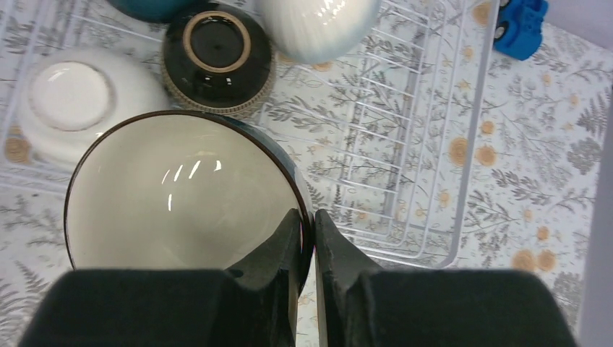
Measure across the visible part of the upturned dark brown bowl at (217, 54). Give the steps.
Actual size ≈ 9.6 cm
Edge pixels: (162, 45), (272, 66)
Size in pixels = √((272 − 162)² + (66 − 45)²) = 112 px
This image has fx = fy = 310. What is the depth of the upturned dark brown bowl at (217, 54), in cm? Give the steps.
Depth = focal length × actual size / size in pixels = 310 × 9.6 / 112 = 26.6 cm
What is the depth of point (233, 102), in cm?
28.4
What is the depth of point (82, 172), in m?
0.136
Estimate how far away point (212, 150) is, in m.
0.157
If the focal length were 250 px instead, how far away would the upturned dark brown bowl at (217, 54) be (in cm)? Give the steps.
Depth = focal length × actual size / size in pixels = 250 × 9.6 / 112 = 21.4 cm
